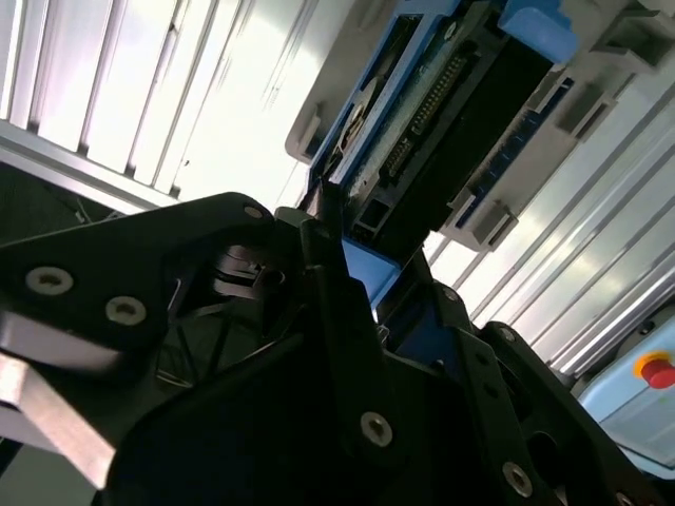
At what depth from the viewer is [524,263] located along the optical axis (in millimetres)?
409

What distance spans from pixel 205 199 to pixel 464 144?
2.69 inches

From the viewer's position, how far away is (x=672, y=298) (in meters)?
0.42

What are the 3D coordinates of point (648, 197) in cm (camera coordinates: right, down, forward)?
(28.3, -4.9, 37.5)

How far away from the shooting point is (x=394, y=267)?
123 mm

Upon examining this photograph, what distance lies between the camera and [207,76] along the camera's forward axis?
322 millimetres

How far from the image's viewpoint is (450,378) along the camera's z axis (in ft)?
0.30

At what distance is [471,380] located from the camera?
0.279 feet

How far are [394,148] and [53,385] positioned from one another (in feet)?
0.32

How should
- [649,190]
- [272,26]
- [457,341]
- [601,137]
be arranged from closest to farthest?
[457,341], [272,26], [601,137], [649,190]

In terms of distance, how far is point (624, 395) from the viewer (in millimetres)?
444

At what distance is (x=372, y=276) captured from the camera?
0.12 meters

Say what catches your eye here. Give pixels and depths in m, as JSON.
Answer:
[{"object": "disk", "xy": [442, 117], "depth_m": 0.111}, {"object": "red button", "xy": [657, 370], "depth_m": 0.405}]

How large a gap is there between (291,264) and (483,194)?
270 millimetres

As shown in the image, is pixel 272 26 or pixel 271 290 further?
pixel 272 26

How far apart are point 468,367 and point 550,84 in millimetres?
291

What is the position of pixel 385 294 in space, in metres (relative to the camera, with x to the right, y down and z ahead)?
(0.017, 0.014, 0.140)

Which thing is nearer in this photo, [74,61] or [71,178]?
[74,61]
